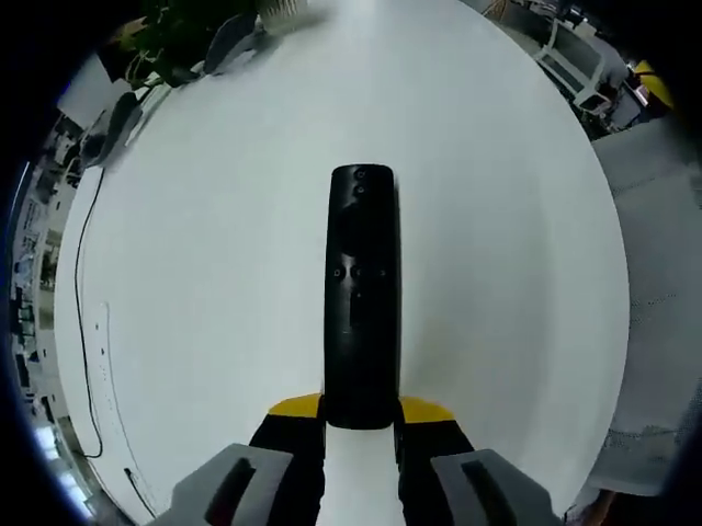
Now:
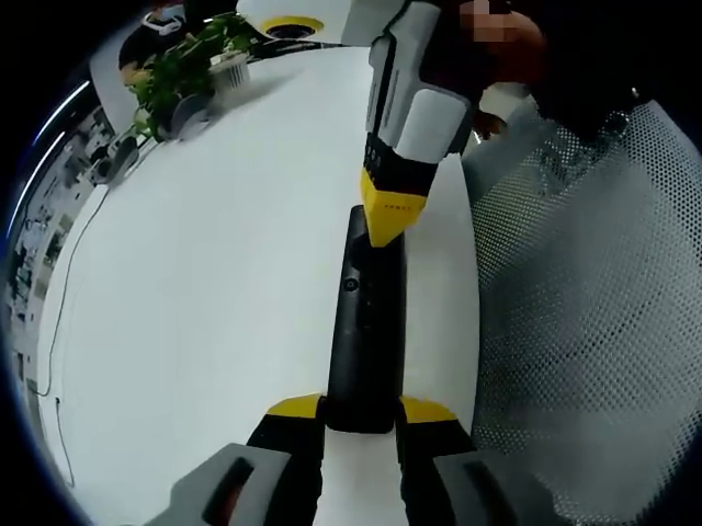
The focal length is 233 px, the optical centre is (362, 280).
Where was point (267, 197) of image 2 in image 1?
[497, 161]
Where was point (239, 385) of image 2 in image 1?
[545, 373]
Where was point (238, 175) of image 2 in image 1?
[425, 117]
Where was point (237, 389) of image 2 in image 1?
[543, 378]
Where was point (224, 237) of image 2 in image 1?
[478, 211]
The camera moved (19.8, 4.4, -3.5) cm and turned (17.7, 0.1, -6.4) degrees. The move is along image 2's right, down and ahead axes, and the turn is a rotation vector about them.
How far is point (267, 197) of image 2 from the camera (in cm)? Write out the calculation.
Same point in image 1: (497, 161)
Lens distortion: too large to triangulate
Estimated depth ≈ 19.3 cm
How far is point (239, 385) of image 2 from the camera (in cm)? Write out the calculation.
Same point in image 1: (545, 373)
Lens distortion: too large to triangulate
Estimated depth ≈ 12.4 cm
